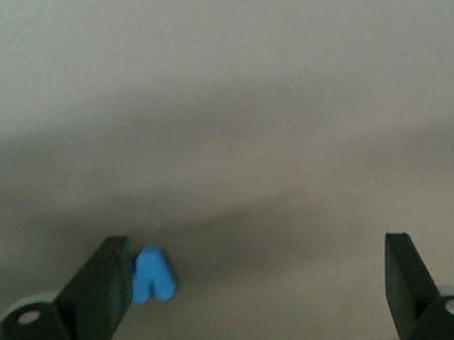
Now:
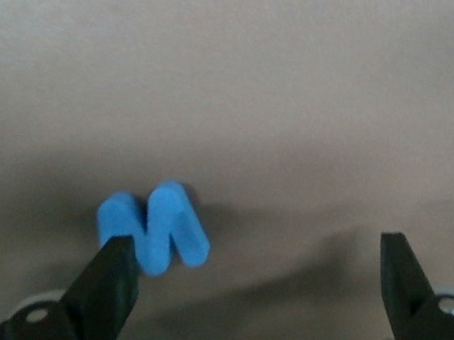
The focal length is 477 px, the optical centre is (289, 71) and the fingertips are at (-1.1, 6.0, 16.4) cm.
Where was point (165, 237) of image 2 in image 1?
[147, 282]
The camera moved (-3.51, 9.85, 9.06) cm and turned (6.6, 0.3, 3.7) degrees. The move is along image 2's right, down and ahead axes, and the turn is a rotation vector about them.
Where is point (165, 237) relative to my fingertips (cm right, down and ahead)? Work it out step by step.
Match in image 1: (147, 282)
Lens distortion: small
With the camera's turn undone = (147, 282) rotated by (-6.6, -0.3, -3.7) degrees = (152, 362)
Parallax in y = 362 - 237 = 125 px
Pixels from centre = 362 - 71 = 291 px
Depth = (focal length * move down - pixels from centre * move ahead) / parallax = (477 * 9.85 - 291 * 9.06) / 125 = (4698.45 - 2636.46) / 125 = 2061.99 / 125 = 16.5 cm
Right of the camera = (x - centre x) * depth / focal length = (165 - 289) * 16.5 / 477 = -4.3 cm
Down from the camera = (y - centre y) * depth / focal length = (237 - 71) * 16.5 / 477 = 5.7 cm
Offset = (right, down, depth) - fingertips = (-4.3, 5.7, 16.5) - (-1.1, 6.0, 16.4) = (-3.2, -0.3, 0.1) cm
Between the fingers? maybe
